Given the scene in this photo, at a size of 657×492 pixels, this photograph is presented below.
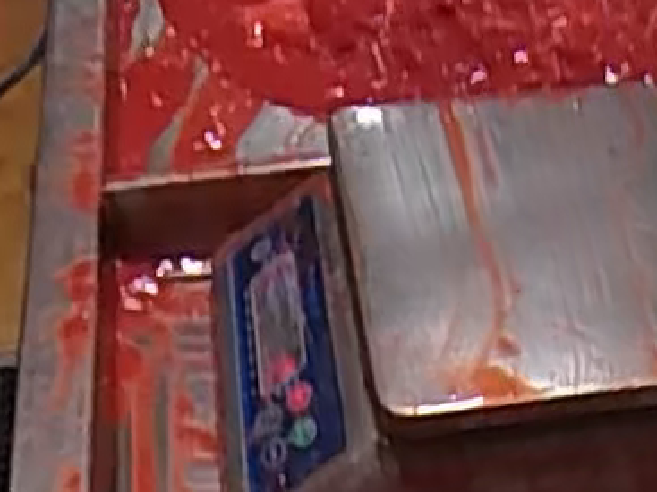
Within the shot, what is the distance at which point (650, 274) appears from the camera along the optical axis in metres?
0.594

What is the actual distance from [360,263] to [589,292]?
0.358ft

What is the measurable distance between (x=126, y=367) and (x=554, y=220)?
0.264m

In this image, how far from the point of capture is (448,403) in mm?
540

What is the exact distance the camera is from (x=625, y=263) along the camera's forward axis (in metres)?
0.597

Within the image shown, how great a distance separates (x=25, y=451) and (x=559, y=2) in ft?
1.718

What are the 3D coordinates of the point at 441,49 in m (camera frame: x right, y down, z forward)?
(0.081, -0.140, 0.948)

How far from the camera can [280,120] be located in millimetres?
913

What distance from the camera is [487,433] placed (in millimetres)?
551

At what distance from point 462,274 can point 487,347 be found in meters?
0.055

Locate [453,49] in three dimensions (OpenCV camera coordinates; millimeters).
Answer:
(90, -140, 944)

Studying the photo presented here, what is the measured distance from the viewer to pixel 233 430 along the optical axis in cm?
66.4

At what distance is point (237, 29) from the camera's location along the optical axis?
0.992 m

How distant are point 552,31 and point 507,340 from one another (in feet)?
1.308

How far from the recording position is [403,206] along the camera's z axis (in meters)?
0.642

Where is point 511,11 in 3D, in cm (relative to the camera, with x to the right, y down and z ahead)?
(12.9, -16.4, 92.7)

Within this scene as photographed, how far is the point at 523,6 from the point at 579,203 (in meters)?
0.327

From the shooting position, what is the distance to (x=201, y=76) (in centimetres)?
95.0
